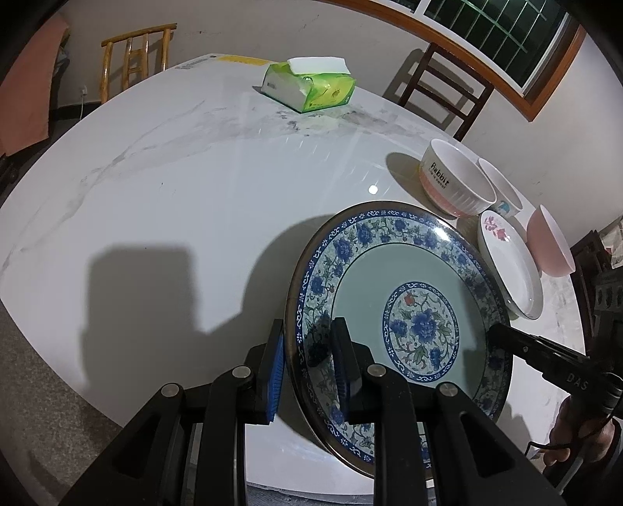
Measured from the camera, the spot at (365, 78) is 32.8 inches away.
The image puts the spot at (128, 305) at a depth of 5.1 inches.
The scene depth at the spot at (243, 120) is 10.3 inches.
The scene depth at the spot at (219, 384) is 2.7 inches.
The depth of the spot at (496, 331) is 5.9 inches.
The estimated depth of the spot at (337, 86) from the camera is 12.0 inches.
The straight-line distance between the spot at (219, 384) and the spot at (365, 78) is 47.7 inches.
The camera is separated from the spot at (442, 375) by 5.5 inches.
